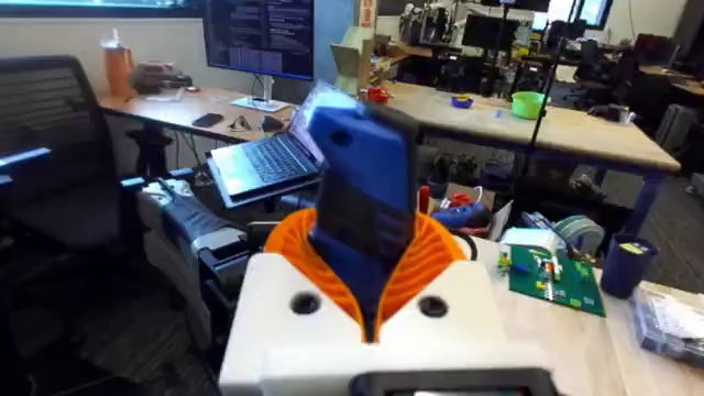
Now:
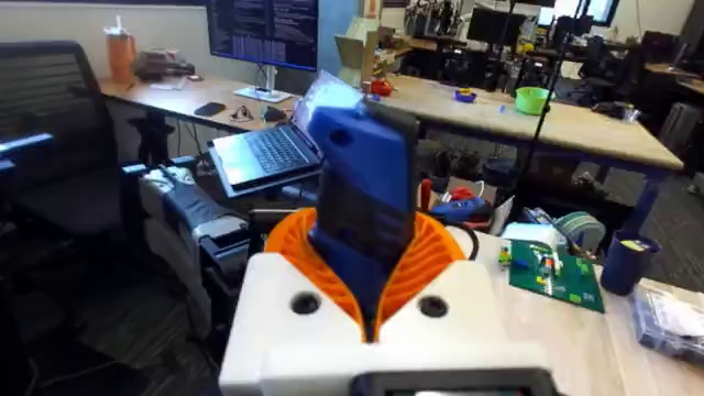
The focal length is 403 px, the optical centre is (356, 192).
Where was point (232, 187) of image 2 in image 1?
[231, 197]
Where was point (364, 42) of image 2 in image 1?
[360, 50]
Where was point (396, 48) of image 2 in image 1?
[392, 56]
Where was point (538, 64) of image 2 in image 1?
[533, 68]
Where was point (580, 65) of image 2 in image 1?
[575, 69]
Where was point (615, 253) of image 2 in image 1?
[614, 256]
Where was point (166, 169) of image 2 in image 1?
[164, 182]
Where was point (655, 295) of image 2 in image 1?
[655, 298]
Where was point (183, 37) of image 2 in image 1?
[180, 49]
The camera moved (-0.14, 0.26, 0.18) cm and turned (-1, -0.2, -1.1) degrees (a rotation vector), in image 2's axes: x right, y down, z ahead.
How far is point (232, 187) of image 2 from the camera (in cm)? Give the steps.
In image 1: (231, 197)
Lens distortion: small
With the camera's turn undone = (231, 197) rotated by (1, 0.2, 1.1) degrees = (233, 188)
Shift in x = 233 - 232 = 1 px, too small to triangulate
Depth by eye ≈ 97.4 cm
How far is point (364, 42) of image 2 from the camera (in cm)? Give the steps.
In image 1: (360, 50)
Lens distortion: small
With the camera's turn undone = (360, 50) rotated by (1, 0.2, 1.1) degrees = (364, 42)
Shift in x = 364 - 364 = 0 px, too small to triangulate
Depth by eye ≈ 221.5 cm
